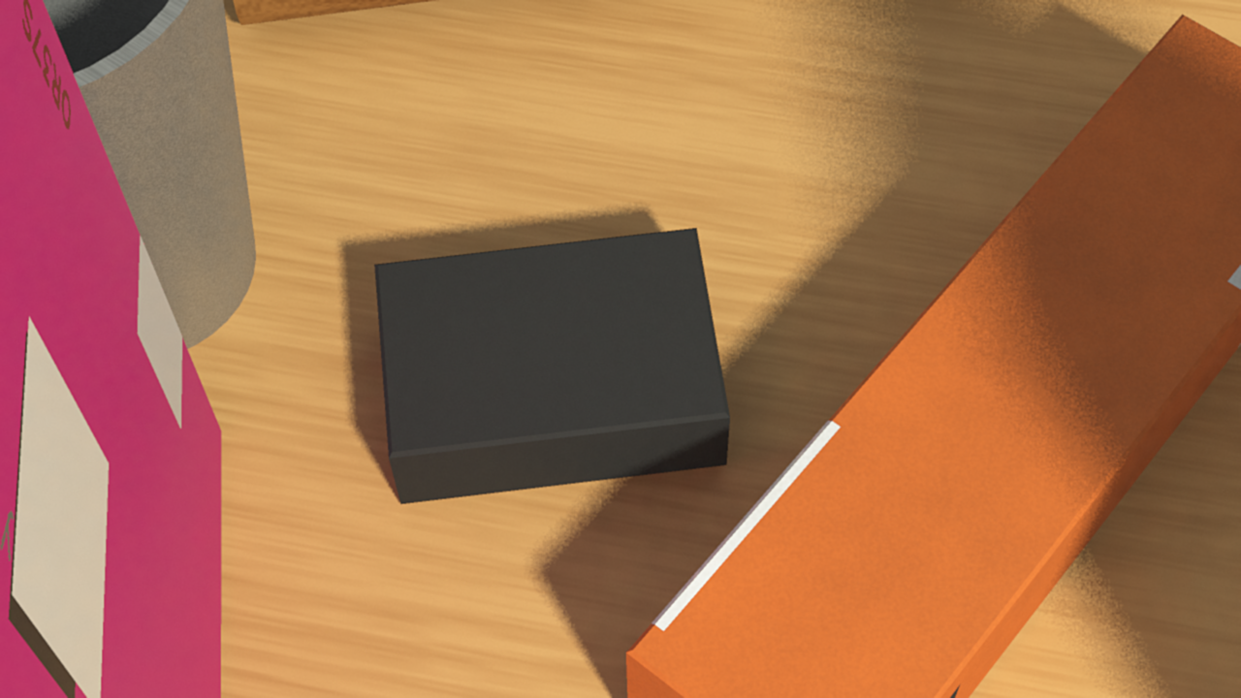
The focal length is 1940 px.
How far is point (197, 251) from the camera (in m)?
0.367
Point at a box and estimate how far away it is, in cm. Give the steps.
Position in the image: (550, 365)
Edges: (383, 384), (716, 346)
Apparent size = sqrt((716 - 383)^2 + (384 - 346)^2) = 335 px
Real size ≈ 6.3 cm
Depth = focal length * real size / apparent size = 1940 * 6.3 / 335 = 36.5 cm
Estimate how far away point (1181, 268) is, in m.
0.355
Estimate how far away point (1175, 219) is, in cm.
36.1
